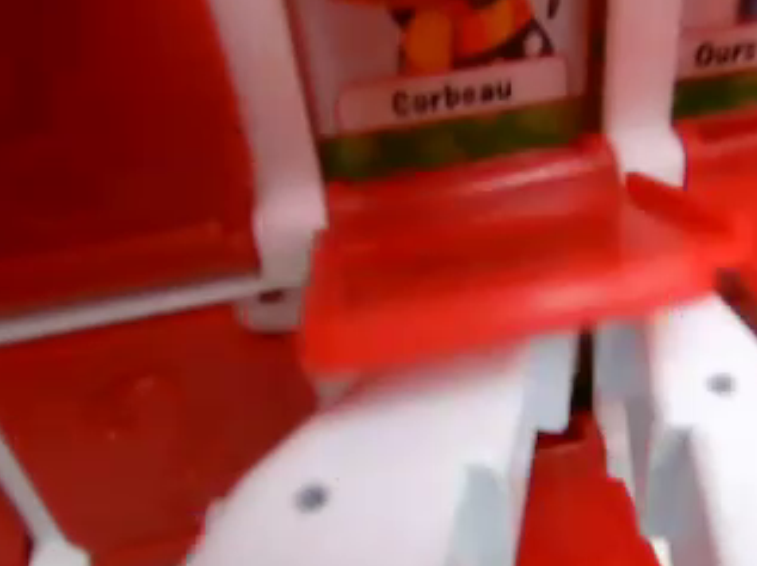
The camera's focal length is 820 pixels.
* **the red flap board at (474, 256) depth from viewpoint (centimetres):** 6.5
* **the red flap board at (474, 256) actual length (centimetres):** 3.1
